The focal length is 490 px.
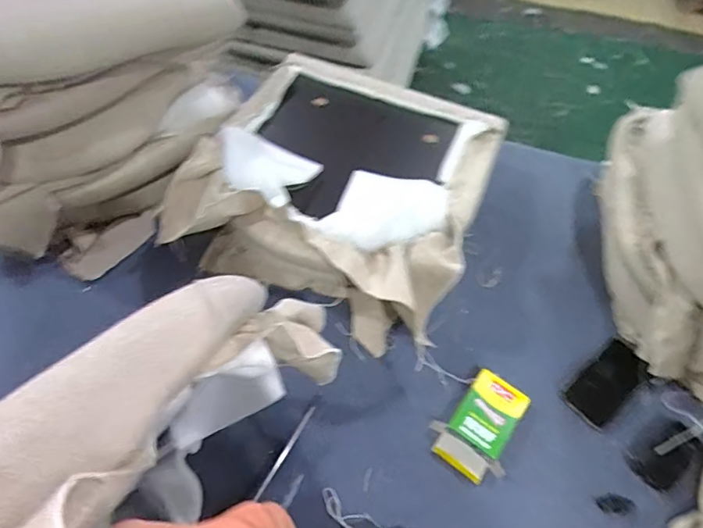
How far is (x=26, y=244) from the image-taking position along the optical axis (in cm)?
78.8

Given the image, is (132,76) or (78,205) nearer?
(132,76)

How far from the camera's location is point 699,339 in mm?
693

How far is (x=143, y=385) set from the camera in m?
0.26

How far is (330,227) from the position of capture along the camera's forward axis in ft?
2.27

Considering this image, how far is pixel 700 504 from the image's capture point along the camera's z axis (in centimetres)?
66.6

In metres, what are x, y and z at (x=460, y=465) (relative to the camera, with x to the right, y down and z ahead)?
(0.151, 0.279, 0.675)

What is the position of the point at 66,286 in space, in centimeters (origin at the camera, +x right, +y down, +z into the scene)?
(-48.6, 3.8, 83.1)

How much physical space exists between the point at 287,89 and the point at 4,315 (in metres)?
0.64

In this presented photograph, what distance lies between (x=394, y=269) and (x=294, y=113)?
38.7 cm

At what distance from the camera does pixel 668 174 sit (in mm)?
757

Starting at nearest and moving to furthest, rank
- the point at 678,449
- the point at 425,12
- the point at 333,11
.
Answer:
1. the point at 678,449
2. the point at 333,11
3. the point at 425,12

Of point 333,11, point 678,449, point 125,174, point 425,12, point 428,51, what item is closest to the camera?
point 678,449

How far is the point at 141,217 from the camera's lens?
0.87m

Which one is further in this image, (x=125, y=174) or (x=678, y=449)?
(x=125, y=174)

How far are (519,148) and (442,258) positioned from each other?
0.50 meters

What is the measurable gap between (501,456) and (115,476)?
58.7cm

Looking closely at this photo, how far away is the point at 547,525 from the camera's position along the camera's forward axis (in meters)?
0.64

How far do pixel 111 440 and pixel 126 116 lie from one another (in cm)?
65.7

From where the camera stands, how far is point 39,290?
2.714 feet

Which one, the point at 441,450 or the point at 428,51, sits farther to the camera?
the point at 428,51

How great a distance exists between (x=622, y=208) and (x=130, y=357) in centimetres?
82.8

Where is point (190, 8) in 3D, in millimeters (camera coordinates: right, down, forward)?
(-243, -384, 733)
